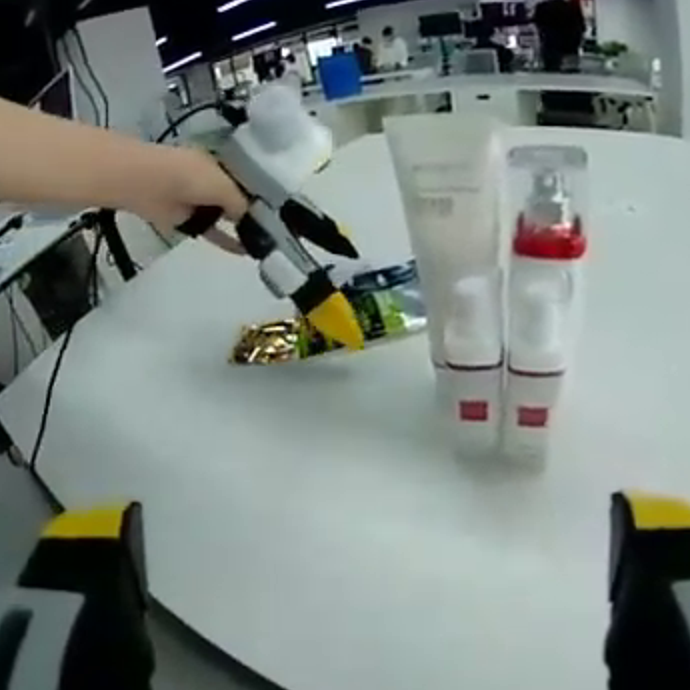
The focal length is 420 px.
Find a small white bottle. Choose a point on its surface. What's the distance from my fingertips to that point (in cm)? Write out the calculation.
Where the fingertips would meet: pixel (412, 487), depth ~ 12.8 cm
Small white bottle: pixel (471, 337), depth ~ 18.5 cm
Forward = object depth - fingertip depth = 18.5 - 12.8 = 5.7 cm
Right of the fingertips ~ 3.1 cm
Down from the fingertips ~ -4.6 cm
Straight-line distance = sqrt(forward**2 + right**2 + down**2) = sqrt(5.7**2 + 3.1**2 + (-4.6)**2) = 8.0 cm
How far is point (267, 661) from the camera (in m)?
0.151
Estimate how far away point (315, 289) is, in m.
0.293
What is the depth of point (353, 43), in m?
4.559
